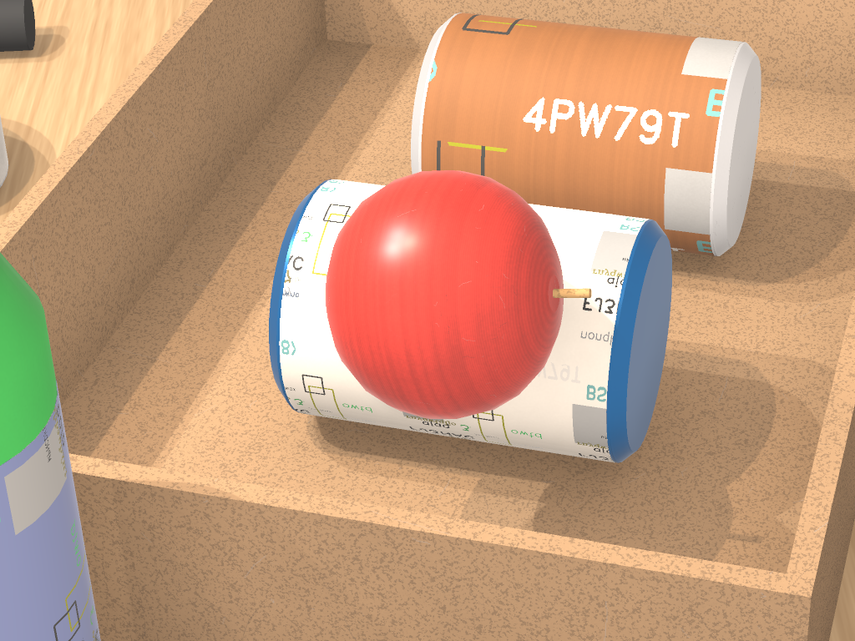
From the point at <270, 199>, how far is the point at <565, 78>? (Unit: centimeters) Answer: 13.3 centimetres
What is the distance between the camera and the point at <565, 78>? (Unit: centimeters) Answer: 71.0 centimetres
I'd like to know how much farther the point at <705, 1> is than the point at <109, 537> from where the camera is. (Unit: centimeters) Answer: 27.8 centimetres
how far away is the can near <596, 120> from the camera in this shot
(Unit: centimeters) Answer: 70.4 centimetres
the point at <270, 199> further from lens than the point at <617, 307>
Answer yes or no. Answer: yes
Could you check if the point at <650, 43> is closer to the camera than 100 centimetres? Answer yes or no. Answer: yes
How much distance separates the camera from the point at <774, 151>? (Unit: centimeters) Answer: 80.0 centimetres
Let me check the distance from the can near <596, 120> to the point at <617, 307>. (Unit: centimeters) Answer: 11.9 centimetres
